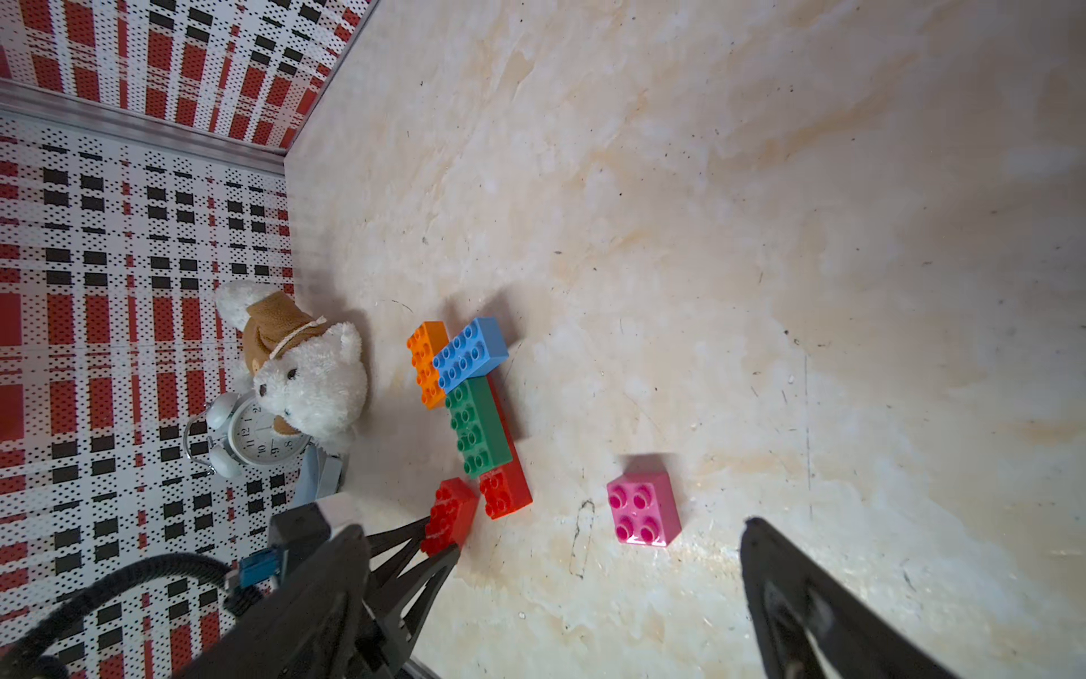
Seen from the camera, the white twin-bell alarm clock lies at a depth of 546 millimeters.
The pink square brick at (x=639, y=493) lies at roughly 210 millimeters from the camera.
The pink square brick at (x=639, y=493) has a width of 36 millimeters.
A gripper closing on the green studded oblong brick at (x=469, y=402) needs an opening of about 37 millimeters.
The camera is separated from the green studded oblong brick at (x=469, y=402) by 286 millimeters.
